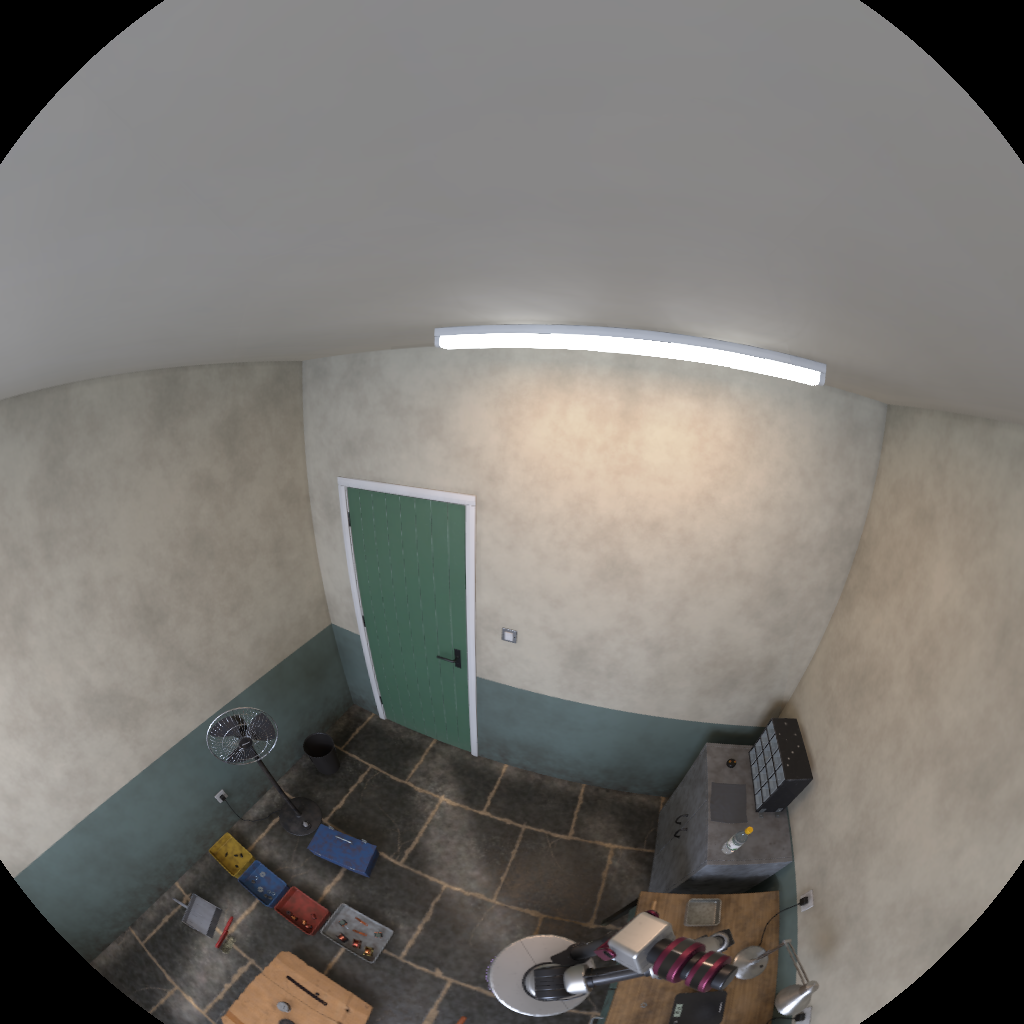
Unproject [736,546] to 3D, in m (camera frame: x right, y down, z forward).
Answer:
(0.977, 0.150, 1.417)

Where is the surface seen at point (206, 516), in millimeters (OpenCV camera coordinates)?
(-1551, 23, 1451)

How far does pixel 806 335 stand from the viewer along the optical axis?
540 millimetres

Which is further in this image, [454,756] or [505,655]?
[454,756]

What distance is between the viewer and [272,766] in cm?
183.3

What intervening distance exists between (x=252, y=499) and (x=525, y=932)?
2.91 m

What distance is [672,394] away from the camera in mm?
1339

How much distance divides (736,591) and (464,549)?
1343 millimetres

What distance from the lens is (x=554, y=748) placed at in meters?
2.13

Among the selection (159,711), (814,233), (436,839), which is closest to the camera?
(814,233)

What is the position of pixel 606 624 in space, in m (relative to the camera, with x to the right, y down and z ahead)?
(0.464, 0.552, 1.735)

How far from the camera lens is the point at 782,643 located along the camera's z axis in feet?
4.74

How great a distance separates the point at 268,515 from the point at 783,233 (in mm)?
2371

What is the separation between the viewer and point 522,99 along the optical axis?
12.6cm

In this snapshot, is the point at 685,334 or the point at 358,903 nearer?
the point at 685,334

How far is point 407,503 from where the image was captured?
191.2 centimetres

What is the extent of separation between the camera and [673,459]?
1414 millimetres

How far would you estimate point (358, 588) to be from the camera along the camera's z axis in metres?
2.25

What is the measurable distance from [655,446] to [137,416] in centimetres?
225.6

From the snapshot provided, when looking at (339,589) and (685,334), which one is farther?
(339,589)

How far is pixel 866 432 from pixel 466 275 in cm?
168.1

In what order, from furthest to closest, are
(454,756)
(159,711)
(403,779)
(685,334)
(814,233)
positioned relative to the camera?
(454,756)
(403,779)
(159,711)
(685,334)
(814,233)

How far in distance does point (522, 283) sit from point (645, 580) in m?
1.39
